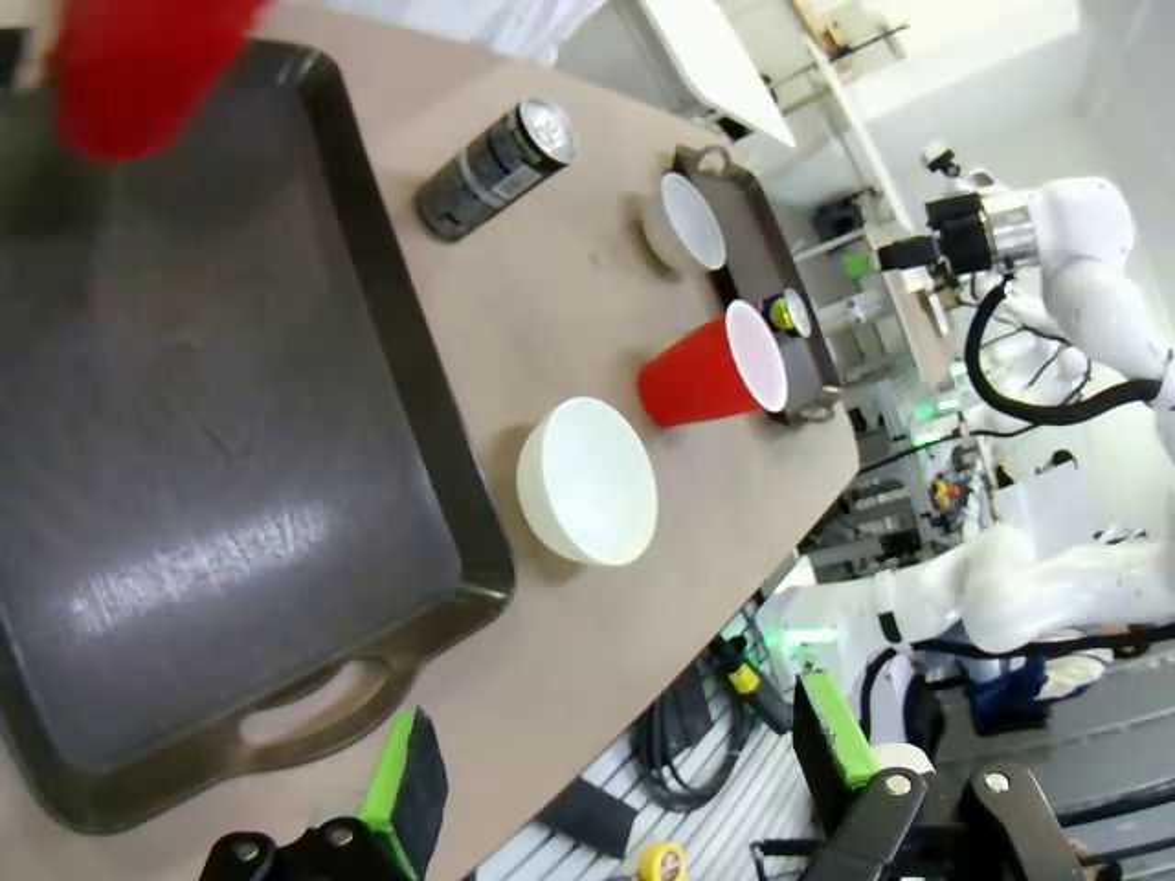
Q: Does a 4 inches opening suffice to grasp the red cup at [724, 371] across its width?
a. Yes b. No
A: a
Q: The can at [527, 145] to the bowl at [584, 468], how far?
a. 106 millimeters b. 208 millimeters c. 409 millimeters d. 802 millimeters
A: b
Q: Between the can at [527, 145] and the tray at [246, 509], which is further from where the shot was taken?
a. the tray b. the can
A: b
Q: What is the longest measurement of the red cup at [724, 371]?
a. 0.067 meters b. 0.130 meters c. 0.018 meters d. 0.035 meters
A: b
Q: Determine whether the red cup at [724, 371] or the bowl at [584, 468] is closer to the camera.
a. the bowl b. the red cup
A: a
